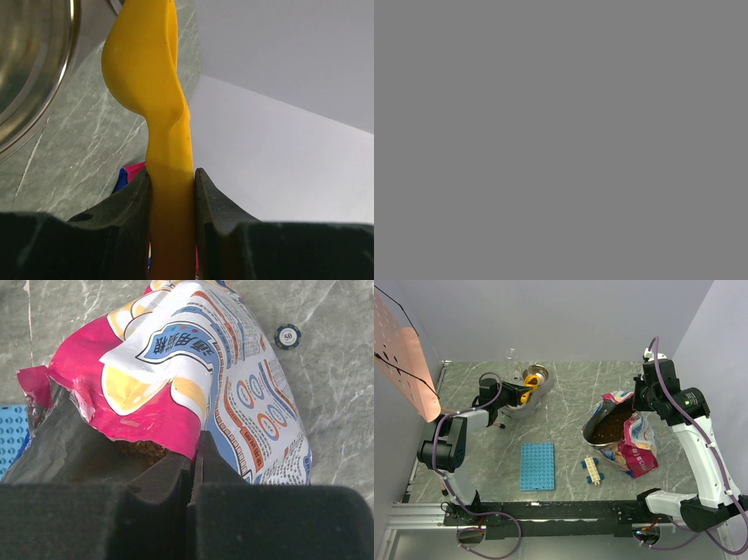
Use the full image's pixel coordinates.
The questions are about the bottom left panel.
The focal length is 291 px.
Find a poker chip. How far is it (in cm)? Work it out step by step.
Location: (287, 336)
Edges: (274, 337), (300, 337)
Size in the image = 300 - 274 = 26 px
Real size ≈ 4.1 cm
Distance = focal length * real size / size in the image = 291 * 4.1 / 26 = 45.9 cm
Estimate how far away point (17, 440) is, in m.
0.45
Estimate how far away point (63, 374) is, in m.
0.17
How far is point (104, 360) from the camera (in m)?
0.17
